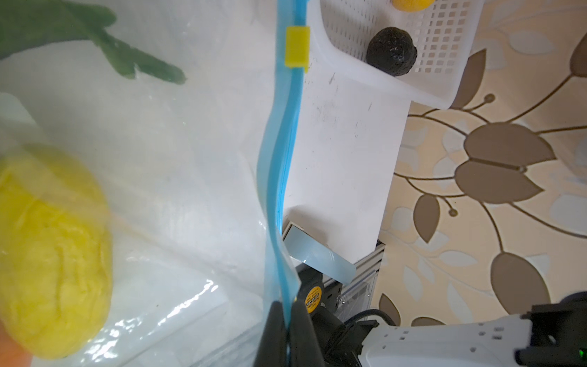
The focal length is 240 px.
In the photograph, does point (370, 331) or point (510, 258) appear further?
point (510, 258)

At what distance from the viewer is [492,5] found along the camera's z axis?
0.459m

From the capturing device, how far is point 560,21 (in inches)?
15.80

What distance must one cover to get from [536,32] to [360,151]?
0.370m

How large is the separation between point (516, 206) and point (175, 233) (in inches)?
23.50

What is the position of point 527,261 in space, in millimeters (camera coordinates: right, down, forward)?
(451, 140, 462)

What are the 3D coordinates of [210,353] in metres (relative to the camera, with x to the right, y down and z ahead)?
(-0.107, 0.203, 0.300)

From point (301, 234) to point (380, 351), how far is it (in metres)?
0.158

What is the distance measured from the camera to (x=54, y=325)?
5.14 inches

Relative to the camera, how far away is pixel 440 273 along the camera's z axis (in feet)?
1.853

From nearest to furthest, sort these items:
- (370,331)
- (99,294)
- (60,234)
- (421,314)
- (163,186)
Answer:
(60,234), (99,294), (163,186), (370,331), (421,314)

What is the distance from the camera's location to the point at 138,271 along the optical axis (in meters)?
0.208

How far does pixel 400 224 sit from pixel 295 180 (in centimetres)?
42.0

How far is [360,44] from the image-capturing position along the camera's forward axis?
329mm

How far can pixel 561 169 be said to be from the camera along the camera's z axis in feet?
1.373

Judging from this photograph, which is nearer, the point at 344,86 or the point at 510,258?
the point at 344,86

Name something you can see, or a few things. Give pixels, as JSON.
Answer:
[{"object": "blue zipper", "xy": [282, 154]}, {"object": "yellow slider", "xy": [296, 47]}]

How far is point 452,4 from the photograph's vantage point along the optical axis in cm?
34.5
